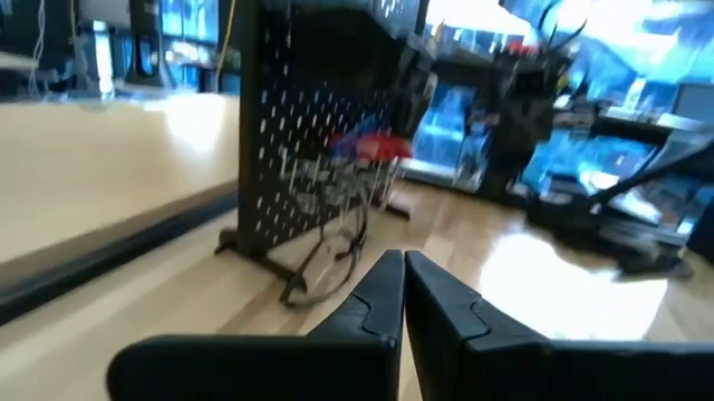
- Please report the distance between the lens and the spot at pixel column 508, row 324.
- ~0.062 metres.
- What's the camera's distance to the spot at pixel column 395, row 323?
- ~0.064 metres.
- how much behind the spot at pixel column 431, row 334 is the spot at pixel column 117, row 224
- ~0.367 metres.
